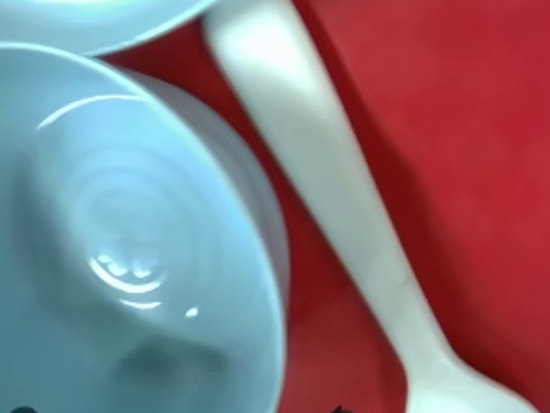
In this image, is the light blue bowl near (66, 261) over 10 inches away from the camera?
no

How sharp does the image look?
The image is rather soft and slightly blurry.

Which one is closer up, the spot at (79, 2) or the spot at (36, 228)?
the spot at (79, 2)

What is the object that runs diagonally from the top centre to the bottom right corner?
A white spoon

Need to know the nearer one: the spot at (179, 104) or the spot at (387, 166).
the spot at (179, 104)

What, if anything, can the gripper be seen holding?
Nothing that can be seen

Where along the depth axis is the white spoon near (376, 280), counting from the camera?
about 6.0 inches

